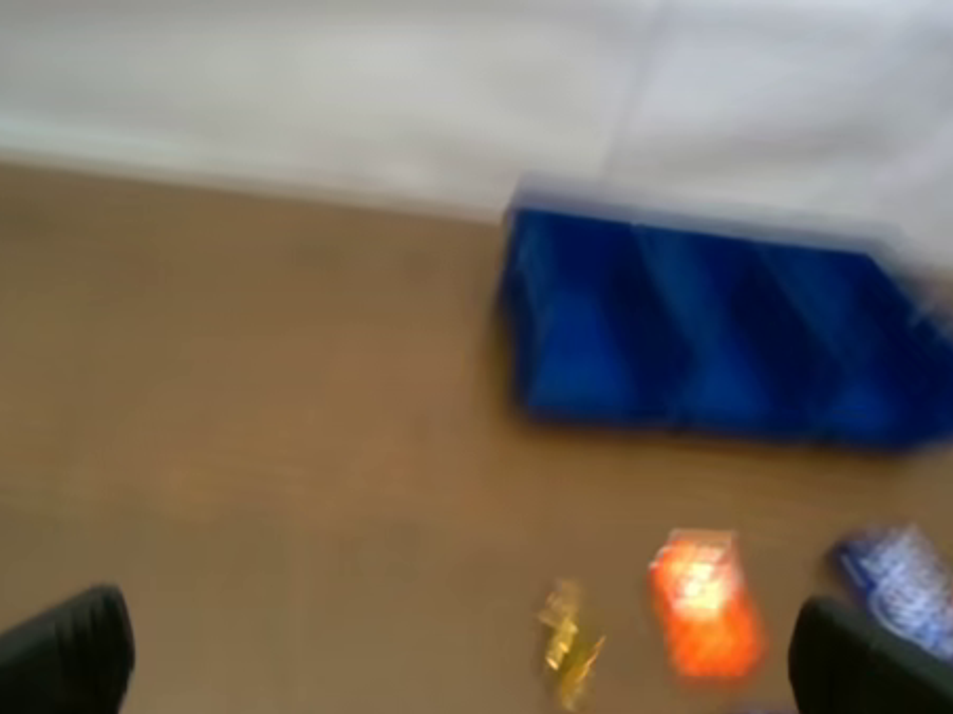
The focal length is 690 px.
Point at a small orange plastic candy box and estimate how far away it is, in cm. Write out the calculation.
Pixel: (702, 600)
Edges: (683, 531), (724, 677)
Apparent size = √((724 − 683)² + (677 − 531)²) = 152 px
Actual size ≈ 8.1 cm
Depth = focal length × actual size ÷ apparent size = 690 × 8.1 ÷ 152 = 36.8 cm
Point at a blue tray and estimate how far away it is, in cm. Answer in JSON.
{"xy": [656, 336], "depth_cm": 43.7}
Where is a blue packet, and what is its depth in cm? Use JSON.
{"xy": [886, 558], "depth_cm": 37.0}
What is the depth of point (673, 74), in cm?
54.4
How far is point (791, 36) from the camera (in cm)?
52.9
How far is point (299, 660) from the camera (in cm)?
29.8
